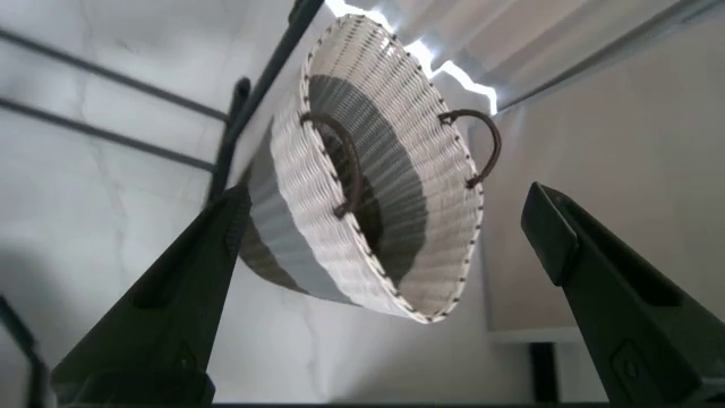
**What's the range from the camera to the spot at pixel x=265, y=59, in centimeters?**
103.1 centimeters.

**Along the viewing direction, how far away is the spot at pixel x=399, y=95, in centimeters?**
74.8 centimeters.

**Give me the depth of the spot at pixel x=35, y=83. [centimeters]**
72.1 centimeters.

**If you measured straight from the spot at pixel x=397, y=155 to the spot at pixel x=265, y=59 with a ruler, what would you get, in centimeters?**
50.2 centimeters.

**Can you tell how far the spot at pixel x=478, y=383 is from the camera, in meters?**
1.102 meters.

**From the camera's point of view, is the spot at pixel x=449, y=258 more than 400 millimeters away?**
Yes.

